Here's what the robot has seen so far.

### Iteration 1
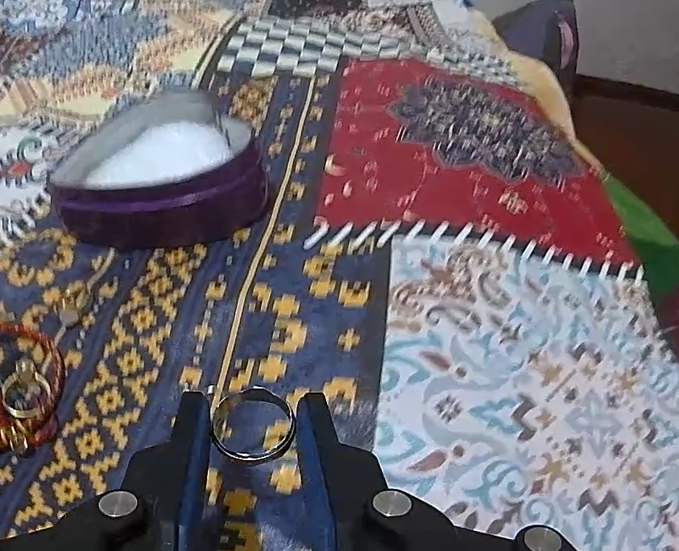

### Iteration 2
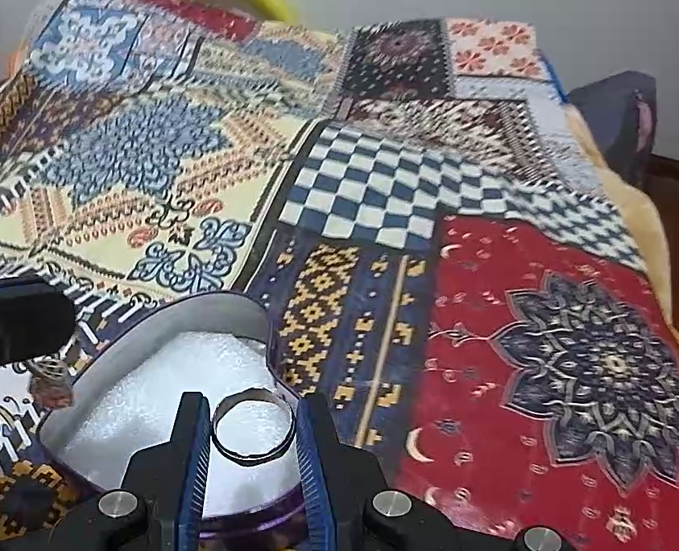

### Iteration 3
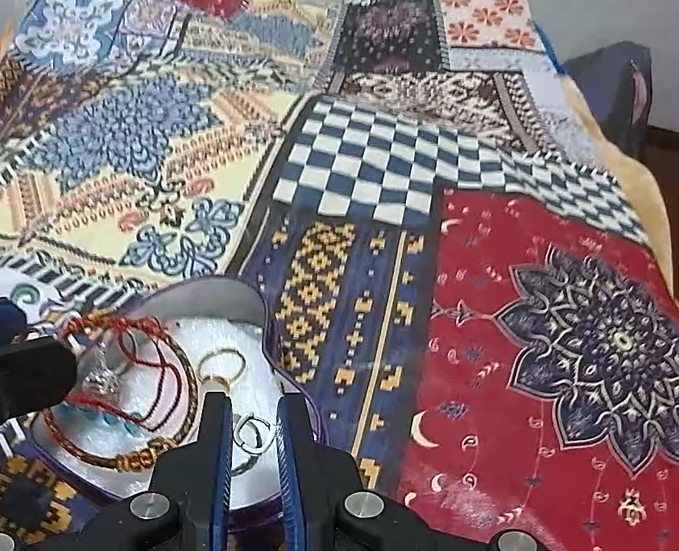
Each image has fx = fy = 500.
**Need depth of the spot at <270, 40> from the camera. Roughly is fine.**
~571 mm.

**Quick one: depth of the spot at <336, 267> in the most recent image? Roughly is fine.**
~228 mm.

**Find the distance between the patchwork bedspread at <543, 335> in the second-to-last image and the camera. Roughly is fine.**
~211 mm.

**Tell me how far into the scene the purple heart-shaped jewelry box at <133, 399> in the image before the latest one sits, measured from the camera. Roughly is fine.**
~171 mm.

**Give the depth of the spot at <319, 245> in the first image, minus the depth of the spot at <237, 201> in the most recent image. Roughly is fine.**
-50 mm.

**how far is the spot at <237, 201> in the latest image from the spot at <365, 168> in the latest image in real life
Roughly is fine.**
~76 mm.

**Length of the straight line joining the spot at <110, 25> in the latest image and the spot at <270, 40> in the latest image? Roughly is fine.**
~198 mm.

